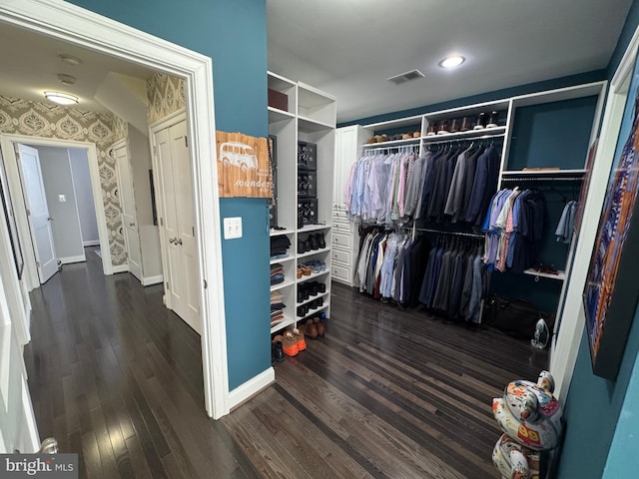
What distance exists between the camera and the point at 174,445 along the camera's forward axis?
58.5 inches

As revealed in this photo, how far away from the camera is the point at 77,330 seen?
2607 millimetres

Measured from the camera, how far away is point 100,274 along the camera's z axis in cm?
427

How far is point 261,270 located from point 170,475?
1.16m

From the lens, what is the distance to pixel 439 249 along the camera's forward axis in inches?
116

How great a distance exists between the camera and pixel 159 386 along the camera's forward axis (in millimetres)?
1913

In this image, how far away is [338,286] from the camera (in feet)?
12.8

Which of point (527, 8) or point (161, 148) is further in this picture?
point (161, 148)

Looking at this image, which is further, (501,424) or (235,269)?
(235,269)

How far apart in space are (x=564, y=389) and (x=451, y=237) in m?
1.88

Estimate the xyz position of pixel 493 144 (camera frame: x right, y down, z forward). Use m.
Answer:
(1.90, -1.04, 2.83)

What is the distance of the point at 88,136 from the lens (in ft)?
12.8

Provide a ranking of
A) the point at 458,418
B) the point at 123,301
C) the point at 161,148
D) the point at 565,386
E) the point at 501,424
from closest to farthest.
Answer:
the point at 501,424
the point at 565,386
the point at 458,418
the point at 161,148
the point at 123,301

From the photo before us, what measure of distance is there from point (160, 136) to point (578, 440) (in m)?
3.62

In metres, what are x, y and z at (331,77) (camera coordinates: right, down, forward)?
(0.12, -1.62, 2.59)

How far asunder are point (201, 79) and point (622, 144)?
202 centimetres

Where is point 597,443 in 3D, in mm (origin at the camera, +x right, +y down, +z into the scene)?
(752, 552, 700)

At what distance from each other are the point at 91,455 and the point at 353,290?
296 cm

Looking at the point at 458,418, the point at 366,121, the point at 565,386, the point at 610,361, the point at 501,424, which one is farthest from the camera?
the point at 366,121

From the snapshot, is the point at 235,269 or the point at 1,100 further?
the point at 1,100

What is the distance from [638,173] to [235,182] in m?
1.62

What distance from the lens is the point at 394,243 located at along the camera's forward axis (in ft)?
10.6

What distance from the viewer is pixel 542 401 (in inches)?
44.1
